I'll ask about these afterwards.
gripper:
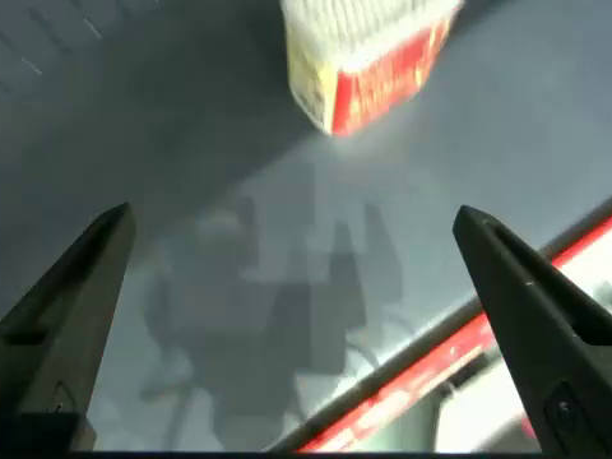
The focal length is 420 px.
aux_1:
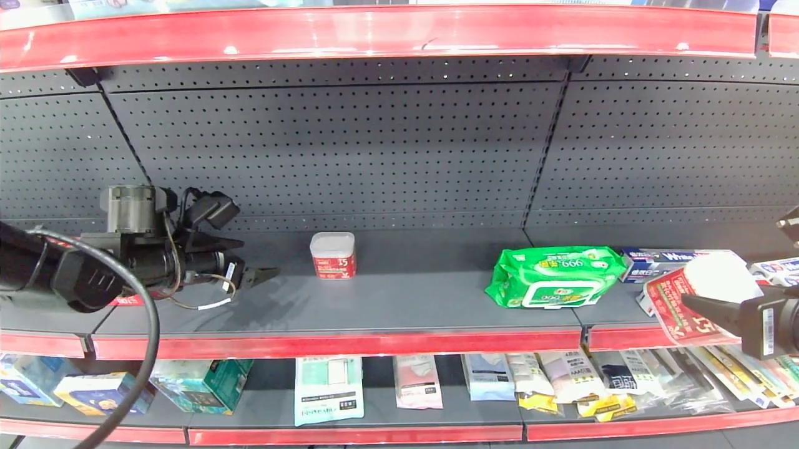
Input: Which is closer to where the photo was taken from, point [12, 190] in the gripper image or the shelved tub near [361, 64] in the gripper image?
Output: shelved tub near [361, 64] in the gripper image
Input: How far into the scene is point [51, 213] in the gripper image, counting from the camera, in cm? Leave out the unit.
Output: 27.2
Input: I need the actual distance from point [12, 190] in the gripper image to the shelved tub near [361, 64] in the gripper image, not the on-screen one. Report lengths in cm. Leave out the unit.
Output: 24.7
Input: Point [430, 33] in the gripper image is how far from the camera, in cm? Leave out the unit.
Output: 22.4
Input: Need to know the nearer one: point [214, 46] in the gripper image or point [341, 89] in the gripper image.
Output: point [341, 89] in the gripper image
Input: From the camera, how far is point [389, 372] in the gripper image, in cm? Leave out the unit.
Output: 23.0
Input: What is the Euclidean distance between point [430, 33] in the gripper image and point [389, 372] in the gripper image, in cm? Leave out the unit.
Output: 17.7
